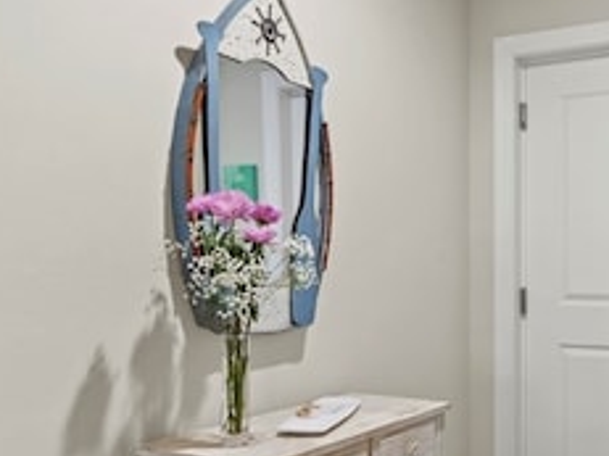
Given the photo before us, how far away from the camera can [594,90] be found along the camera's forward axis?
2875 mm

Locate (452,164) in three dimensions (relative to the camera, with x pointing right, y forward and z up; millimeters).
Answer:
(632, 3063, 269)

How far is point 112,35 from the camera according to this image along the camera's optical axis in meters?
1.84

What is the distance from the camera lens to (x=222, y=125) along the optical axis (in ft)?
6.65

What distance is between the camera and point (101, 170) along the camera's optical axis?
181 cm

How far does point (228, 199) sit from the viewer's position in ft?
5.81

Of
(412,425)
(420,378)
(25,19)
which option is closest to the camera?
(25,19)

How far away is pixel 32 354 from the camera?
1.67 metres

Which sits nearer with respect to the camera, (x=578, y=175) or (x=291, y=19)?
(x=291, y=19)

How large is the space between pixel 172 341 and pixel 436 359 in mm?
1312

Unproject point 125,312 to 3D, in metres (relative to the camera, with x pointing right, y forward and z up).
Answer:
(-0.38, 1.84, -0.20)

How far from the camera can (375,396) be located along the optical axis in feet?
7.84

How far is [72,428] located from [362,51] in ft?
4.97

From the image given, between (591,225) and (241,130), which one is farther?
(591,225)

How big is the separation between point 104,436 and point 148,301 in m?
0.31

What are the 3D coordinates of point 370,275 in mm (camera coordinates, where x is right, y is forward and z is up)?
(245, 2602, -169)

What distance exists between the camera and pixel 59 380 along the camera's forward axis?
1708mm

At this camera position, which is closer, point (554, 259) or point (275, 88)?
point (275, 88)

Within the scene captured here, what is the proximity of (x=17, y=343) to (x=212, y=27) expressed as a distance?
0.89 m

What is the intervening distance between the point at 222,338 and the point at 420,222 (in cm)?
109

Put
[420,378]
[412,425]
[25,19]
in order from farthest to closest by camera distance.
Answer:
[420,378] → [412,425] → [25,19]

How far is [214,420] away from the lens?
2025 millimetres

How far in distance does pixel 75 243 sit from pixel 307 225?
72cm
